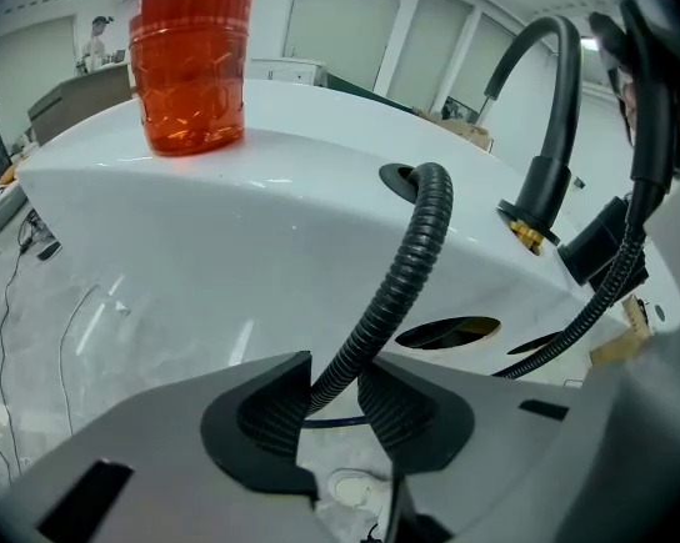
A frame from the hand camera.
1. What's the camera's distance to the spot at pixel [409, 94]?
Roughly 217.5 cm
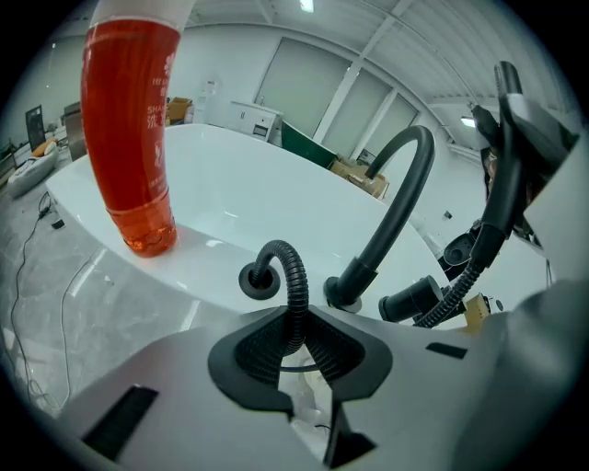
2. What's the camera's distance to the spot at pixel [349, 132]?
Roughly 255.9 cm
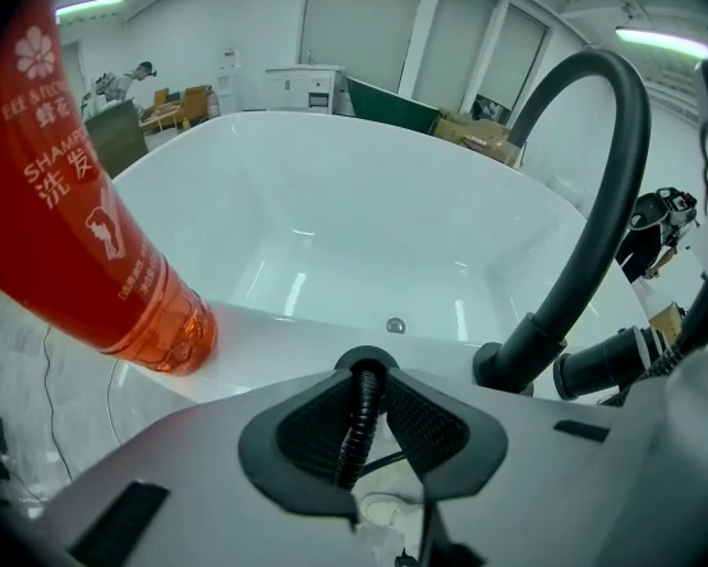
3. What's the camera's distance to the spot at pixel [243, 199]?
Roughly 62.4 cm
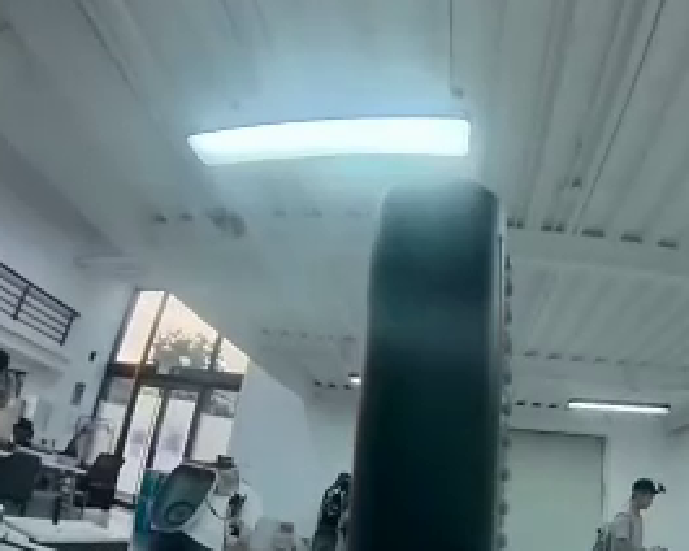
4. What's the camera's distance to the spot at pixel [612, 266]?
Roughly 193.0 cm
